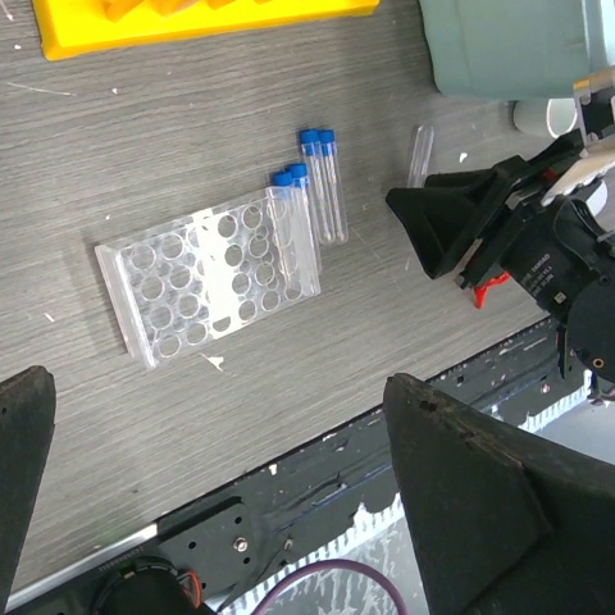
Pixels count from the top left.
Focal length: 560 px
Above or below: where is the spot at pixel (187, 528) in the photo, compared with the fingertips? below
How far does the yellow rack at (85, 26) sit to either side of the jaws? 7.2 centimeters left
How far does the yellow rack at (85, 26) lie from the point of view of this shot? ~29.2 centimeters
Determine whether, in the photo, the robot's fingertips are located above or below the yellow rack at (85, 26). below
